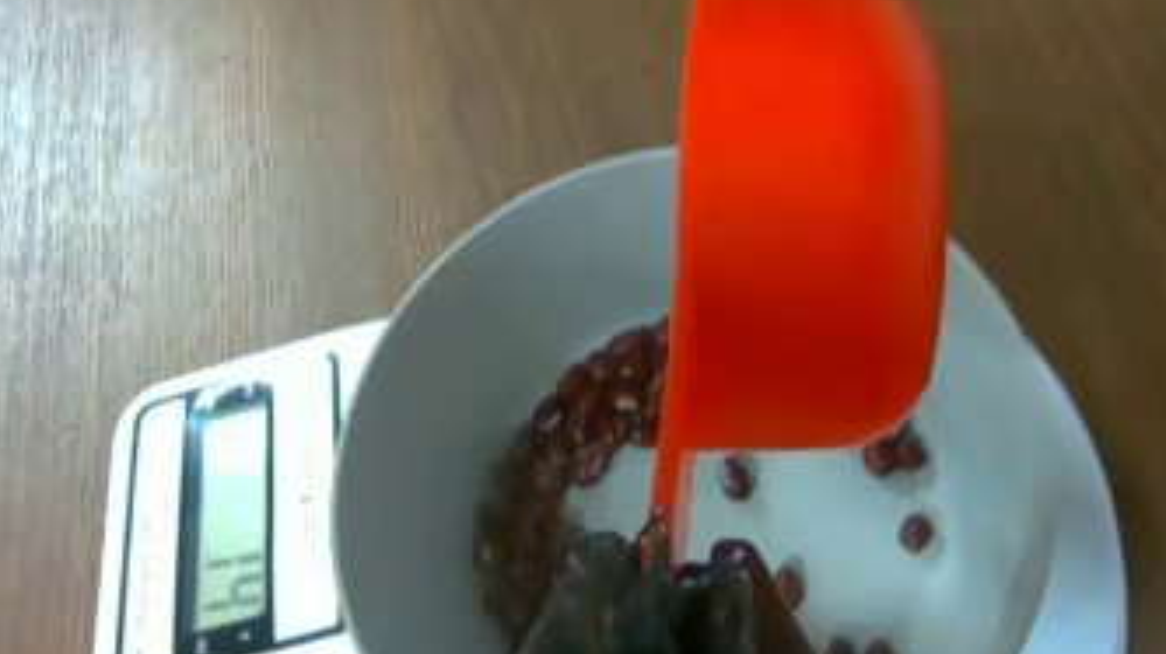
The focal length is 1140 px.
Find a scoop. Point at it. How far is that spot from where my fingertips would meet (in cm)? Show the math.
Where the fingertips would meet: pixel (684, 597), depth ≈ 9.5 cm
Scoop: pixel (810, 239), depth ≈ 10.4 cm
Forward = object depth − fingertip depth = 10.4 − 9.5 = 0.9 cm
Right of the fingertips ≈ 1.1 cm
Down from the fingertips ≈ -2.9 cm
Total distance = √(forward² + right² + down²) = √(0.9² + 1.1² + (-2.9)²) = 3.2 cm
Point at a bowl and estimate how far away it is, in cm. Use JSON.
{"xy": [551, 274], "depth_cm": 22.7}
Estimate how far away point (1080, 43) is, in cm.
33.2
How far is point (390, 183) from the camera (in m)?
0.332
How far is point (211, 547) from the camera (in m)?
0.259
